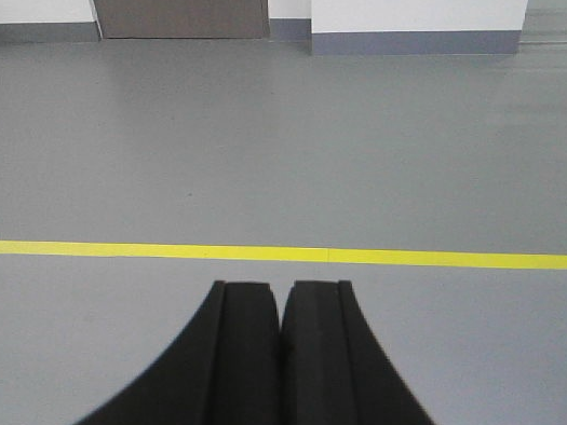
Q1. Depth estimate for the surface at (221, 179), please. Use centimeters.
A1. about 171.3 centimeters

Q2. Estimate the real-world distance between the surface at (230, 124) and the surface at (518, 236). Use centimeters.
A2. about 108.7 centimeters

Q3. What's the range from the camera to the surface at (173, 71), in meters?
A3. about 2.451 meters

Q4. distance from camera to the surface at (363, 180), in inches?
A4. about 65.5 inches

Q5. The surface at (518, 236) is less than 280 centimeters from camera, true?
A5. yes

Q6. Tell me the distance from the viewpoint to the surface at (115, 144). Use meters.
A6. about 1.937 meters

